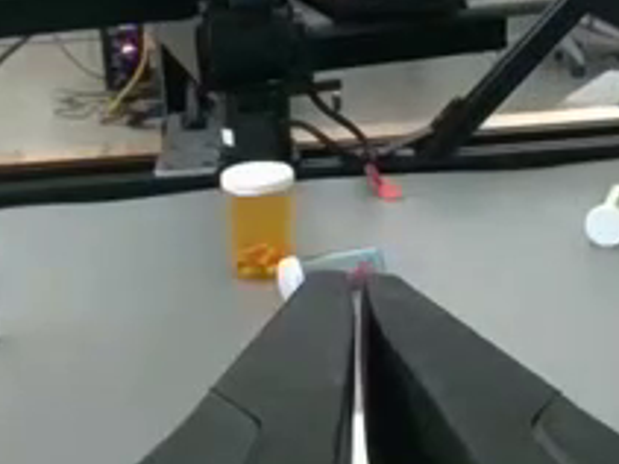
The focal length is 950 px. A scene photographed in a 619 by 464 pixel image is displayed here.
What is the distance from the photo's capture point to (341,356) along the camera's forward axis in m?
0.083

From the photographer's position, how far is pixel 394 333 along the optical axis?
0.089 meters

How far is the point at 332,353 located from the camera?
0.084 metres

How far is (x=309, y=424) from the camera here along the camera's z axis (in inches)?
2.78

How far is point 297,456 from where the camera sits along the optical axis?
0.066 metres

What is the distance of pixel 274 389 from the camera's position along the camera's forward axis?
77mm

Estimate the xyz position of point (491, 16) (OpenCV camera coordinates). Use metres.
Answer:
(0.141, -0.169, 0.737)

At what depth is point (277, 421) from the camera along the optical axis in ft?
0.233

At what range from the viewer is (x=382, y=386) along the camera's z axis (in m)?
0.089

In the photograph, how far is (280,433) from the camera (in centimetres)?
6.9
